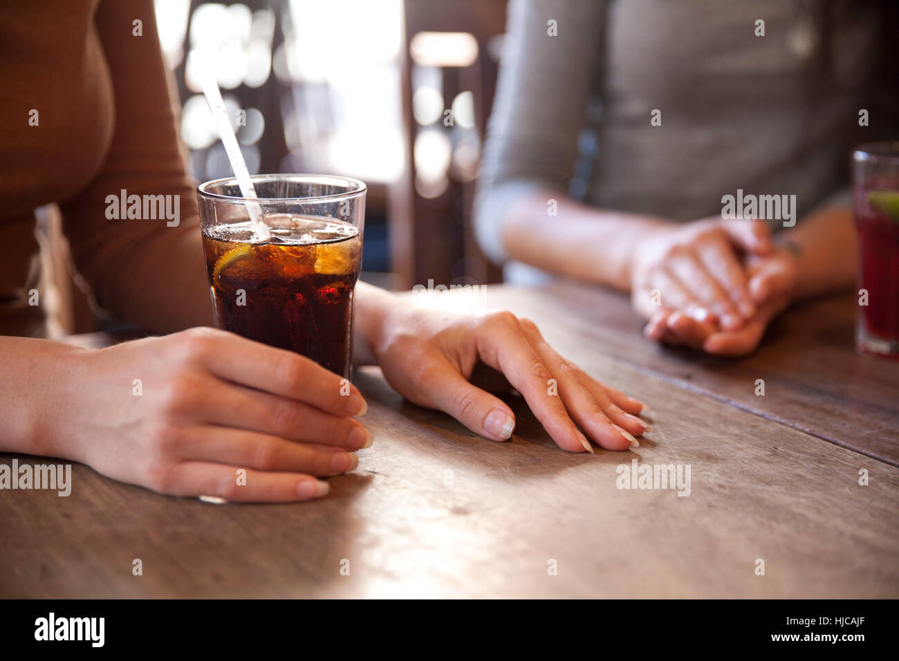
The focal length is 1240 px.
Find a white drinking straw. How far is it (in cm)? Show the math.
Position in the image: (229, 140)
Edge pixels: (197, 50), (265, 239)
Size in pixels = √((265 - 197)² + (239 - 50)²) = 201 px
Physical size ≈ 9.5 cm
Depth = focal length × physical size / size in pixels = 1240 × 9.5 / 201 = 58.6 cm
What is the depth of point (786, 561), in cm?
50.2
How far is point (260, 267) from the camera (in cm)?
56.7
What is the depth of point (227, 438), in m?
0.528
